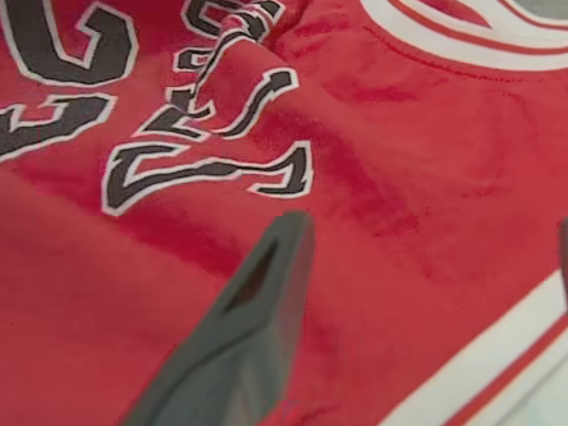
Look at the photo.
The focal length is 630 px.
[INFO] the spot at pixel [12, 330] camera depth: 182 mm
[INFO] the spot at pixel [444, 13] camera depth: 254 mm
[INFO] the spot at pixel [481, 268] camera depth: 159 mm
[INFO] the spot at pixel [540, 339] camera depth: 141 mm
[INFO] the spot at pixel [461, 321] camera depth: 149 mm
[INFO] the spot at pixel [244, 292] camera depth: 91 mm
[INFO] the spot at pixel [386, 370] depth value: 143 mm
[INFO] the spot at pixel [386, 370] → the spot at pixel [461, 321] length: 22 mm
